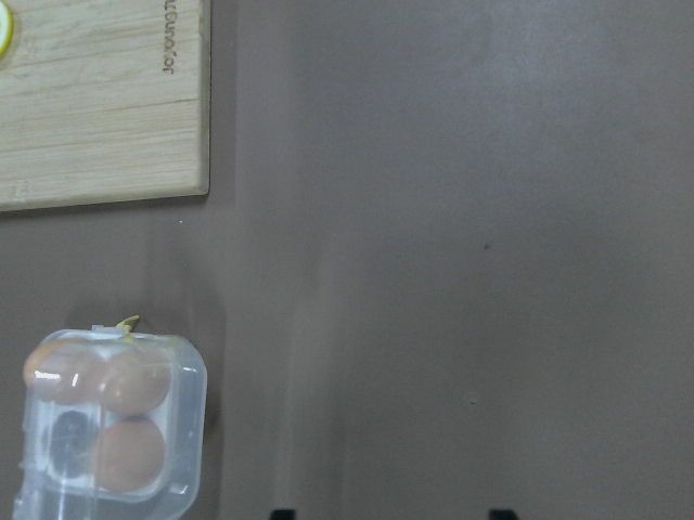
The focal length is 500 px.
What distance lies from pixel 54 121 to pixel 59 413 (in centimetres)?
20.9

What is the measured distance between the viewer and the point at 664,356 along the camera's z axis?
11.28 inches

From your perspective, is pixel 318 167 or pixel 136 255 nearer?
pixel 318 167

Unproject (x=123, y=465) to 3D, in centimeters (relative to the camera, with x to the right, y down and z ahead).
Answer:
(-13.3, 12.2, 29.5)

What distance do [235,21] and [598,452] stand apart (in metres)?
0.372

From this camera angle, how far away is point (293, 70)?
1.157 feet

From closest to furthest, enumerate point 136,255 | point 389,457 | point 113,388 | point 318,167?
point 113,388 → point 389,457 → point 318,167 → point 136,255

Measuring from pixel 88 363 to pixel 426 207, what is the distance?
233 millimetres

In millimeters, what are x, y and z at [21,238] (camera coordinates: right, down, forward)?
(-253, -15, 386)

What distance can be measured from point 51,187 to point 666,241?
1.349 feet

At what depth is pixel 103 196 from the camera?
14.11 inches

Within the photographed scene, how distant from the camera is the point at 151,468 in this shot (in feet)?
0.982

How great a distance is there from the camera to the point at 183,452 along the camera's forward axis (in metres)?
0.313

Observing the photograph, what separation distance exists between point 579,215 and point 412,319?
0.120m

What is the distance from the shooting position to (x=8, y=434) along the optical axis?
14.56 inches

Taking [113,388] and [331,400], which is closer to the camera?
[113,388]

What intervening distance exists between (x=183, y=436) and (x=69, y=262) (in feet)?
0.532

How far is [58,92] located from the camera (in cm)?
37.2

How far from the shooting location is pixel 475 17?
33.0 cm

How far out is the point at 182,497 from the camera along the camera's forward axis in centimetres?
30.9

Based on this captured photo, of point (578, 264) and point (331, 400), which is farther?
point (331, 400)

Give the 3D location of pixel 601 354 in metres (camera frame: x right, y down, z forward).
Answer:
(0.148, 0.057, 0.294)

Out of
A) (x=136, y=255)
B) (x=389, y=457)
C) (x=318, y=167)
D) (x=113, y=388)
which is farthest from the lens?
(x=136, y=255)
